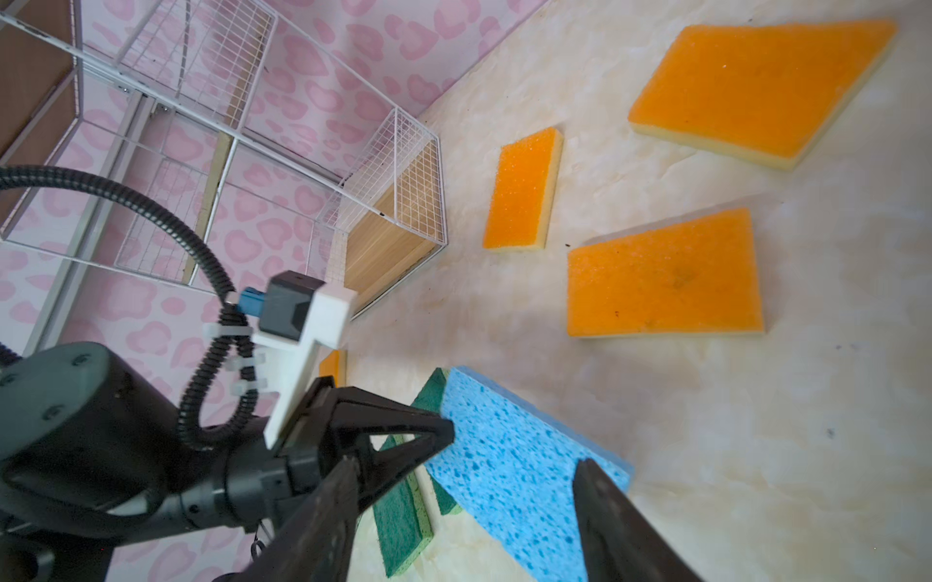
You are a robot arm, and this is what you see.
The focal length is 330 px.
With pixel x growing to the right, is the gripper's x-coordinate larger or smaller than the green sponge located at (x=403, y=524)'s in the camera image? larger
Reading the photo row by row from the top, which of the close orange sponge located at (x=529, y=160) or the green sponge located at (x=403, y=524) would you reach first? the close orange sponge
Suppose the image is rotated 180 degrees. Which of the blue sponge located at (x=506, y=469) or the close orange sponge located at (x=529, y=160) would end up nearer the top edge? the blue sponge
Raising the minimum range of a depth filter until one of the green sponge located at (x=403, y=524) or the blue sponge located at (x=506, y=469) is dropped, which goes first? the blue sponge
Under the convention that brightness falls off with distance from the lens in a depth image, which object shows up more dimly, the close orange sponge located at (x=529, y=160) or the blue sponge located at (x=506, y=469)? the close orange sponge
